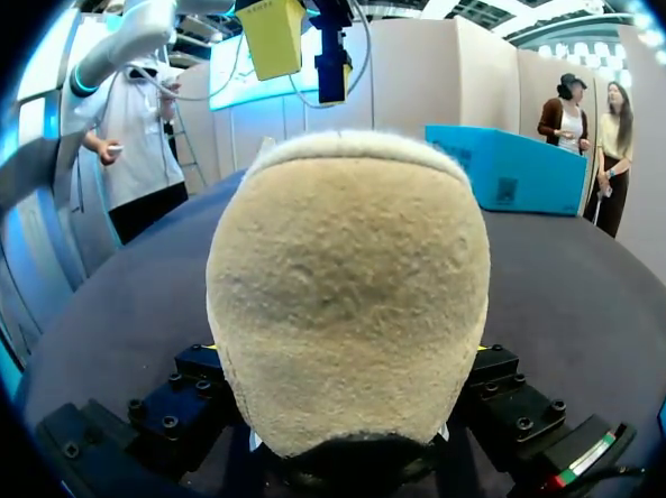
Which one is closer up, point (x=502, y=104) or point (x=208, y=148)? Tell me briefly.
Between point (x=502, y=104) and point (x=208, y=148), the one closer to the camera is point (x=502, y=104).
Depth of point (x=167, y=313) from the viewer? Tell me briefly.
Point (x=167, y=313) has a depth from the camera of 0.17 m.
How much farther off is point (x=400, y=77) than point (x=186, y=233)? Tell me briefly.
Seen from the camera, point (x=400, y=77) lies further off than point (x=186, y=233) by about 1.07 m.
